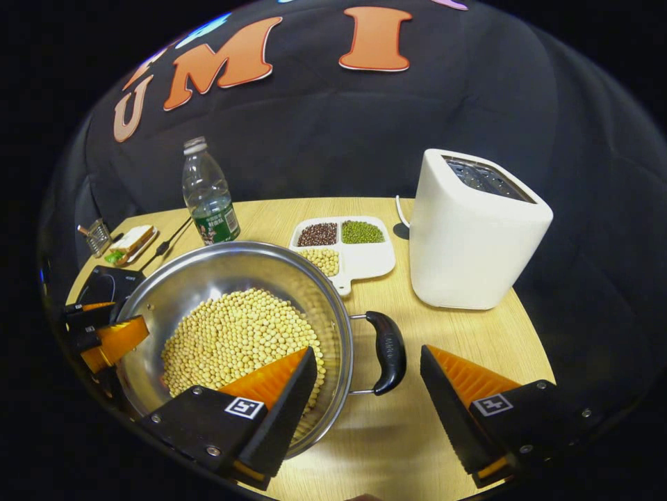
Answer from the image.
Input: How far is the pot at 236,326 from where the picture was taken in centimeters?
Output: Around 22.1 cm.
Input: The pot at 236,326 and the table at 474,334: distance in centimeters?
Output: Roughly 26.5 cm in a straight line.
Input: How far is the point at 464,403 away from the point at 406,415 in centimeters?
Output: My estimate is 12.3 cm.
